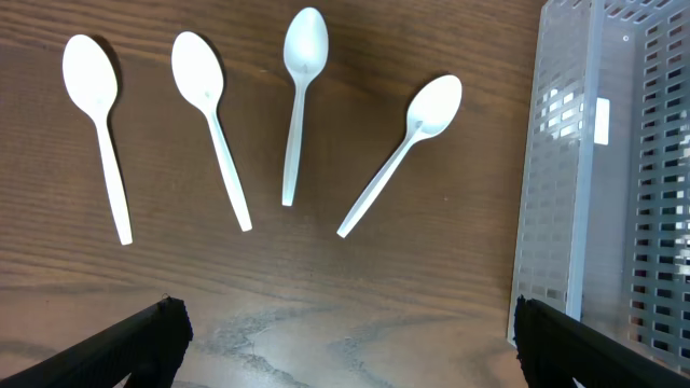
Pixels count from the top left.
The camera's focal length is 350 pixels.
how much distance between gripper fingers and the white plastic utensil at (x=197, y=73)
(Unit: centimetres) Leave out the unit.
27
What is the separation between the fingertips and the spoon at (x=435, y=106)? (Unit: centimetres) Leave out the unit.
25
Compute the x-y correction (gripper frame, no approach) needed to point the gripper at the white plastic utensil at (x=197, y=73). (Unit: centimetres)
left by 12 / up by 4
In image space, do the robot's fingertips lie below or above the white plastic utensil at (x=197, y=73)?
below
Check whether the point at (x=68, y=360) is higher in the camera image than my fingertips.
no
